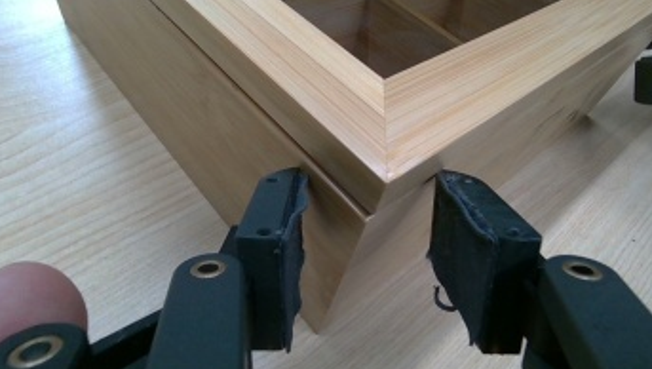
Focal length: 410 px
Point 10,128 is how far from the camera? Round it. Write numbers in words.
nineteen centimetres
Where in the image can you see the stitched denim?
not in this picture
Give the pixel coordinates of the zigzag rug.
not in view
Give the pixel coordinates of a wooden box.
381,90
